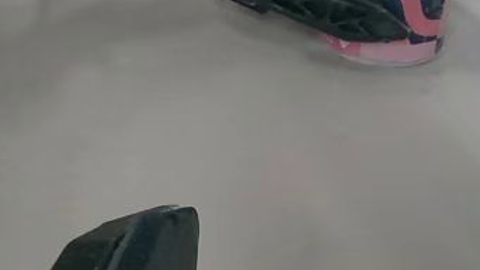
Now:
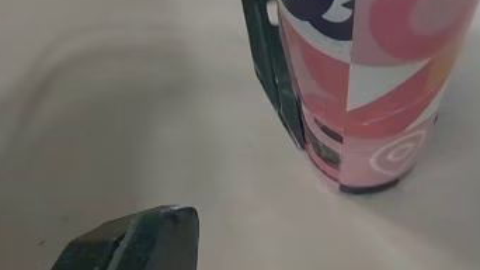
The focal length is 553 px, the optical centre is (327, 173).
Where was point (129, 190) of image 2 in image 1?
out of view
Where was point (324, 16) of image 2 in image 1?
moved
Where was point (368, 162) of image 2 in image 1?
moved
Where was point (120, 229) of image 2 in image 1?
on the gripper
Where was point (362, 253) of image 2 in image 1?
hidden
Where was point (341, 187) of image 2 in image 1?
moved
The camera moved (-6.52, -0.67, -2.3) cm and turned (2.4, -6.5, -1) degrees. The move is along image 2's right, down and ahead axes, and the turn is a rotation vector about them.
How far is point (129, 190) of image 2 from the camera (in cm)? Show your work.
Match in image 1: out of view, so can't triangulate
Estimated depth ≈ 23.9 cm
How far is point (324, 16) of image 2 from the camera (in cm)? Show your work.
Match in image 1: it moved, so can't triangulate
Estimated depth ≈ 15.2 cm
